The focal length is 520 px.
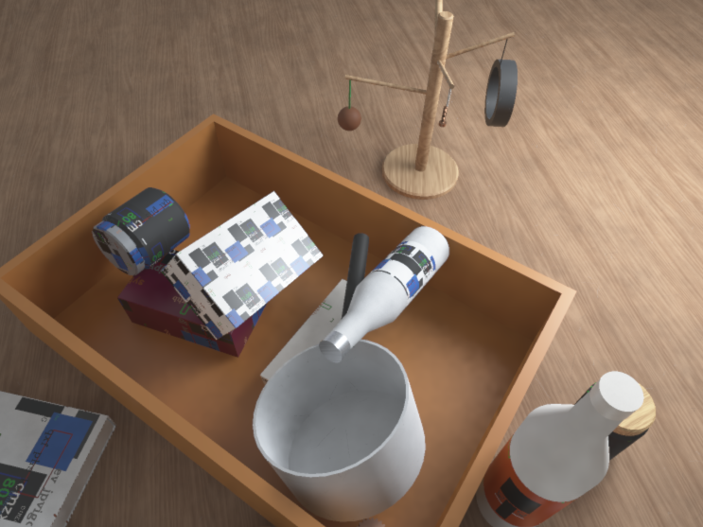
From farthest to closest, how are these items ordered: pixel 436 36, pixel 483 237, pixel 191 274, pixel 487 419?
pixel 483 237, pixel 436 36, pixel 487 419, pixel 191 274

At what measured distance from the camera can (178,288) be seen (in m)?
0.626

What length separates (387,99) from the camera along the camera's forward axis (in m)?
1.067

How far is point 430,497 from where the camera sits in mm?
600

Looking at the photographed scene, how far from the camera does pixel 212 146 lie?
84.8cm

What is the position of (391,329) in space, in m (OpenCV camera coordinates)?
(0.056, 0.093, 0.734)

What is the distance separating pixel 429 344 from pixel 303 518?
0.312 meters

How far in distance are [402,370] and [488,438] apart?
0.108 m

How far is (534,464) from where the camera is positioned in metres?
0.442

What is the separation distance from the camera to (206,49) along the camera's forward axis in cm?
116.6

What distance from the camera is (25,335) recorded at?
72.0 centimetres

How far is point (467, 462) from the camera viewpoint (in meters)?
0.625

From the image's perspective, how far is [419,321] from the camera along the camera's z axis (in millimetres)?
744

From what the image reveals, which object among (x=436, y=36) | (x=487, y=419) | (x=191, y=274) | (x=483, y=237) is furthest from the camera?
(x=483, y=237)

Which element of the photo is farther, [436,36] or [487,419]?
[436,36]

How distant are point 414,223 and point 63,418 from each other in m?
0.497

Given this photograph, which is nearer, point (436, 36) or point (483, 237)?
point (436, 36)

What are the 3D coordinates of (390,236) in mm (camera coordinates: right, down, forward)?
(56, -40, 757)

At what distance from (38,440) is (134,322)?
185 mm

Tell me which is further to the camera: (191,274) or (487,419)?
(487,419)

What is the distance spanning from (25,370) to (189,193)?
34.8 cm

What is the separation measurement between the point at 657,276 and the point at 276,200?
59.1 centimetres

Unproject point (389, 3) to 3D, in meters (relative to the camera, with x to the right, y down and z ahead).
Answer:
(0.095, -0.654, 1.313)
